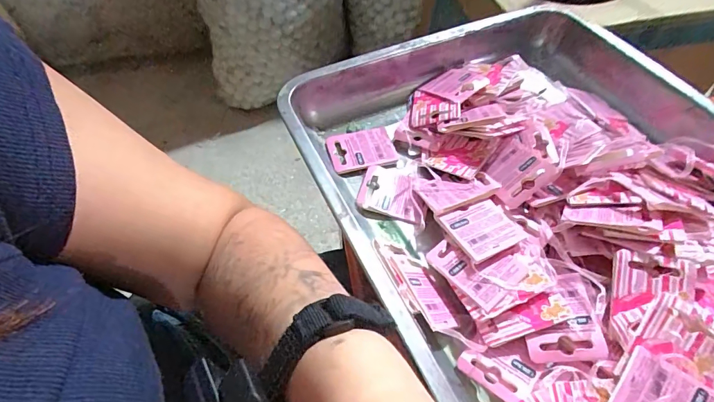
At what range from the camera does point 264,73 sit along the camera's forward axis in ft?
4.435

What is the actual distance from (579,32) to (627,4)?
0.747m

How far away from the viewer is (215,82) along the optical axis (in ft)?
4.867

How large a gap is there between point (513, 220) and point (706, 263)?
11.8 centimetres

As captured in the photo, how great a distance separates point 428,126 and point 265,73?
1119 mm

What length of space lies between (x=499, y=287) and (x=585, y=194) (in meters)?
0.102

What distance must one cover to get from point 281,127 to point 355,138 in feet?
3.623

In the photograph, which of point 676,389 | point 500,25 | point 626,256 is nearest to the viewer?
point 676,389

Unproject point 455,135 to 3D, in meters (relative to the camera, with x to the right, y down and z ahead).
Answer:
(0.089, -0.059, 0.354)

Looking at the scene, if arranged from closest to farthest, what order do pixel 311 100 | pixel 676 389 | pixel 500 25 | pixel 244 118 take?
pixel 676 389 → pixel 311 100 → pixel 500 25 → pixel 244 118

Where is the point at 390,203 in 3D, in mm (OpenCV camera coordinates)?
(28, 2, 334)

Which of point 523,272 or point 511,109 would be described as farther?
point 511,109

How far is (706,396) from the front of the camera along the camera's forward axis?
0.219 metres

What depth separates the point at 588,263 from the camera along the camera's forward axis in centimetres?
28.2

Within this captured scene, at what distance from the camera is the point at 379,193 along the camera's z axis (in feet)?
1.109

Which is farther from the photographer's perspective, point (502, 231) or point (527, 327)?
point (502, 231)

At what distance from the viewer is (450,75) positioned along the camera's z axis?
0.406 meters

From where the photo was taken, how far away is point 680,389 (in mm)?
220

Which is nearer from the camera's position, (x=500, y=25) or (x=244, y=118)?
(x=500, y=25)

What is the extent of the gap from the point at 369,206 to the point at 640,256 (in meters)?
0.193

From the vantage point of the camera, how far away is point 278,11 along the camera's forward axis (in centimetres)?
118.5

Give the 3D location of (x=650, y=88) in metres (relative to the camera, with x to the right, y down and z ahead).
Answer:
(0.286, -0.110, 0.385)

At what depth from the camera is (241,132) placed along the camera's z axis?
1.549 meters
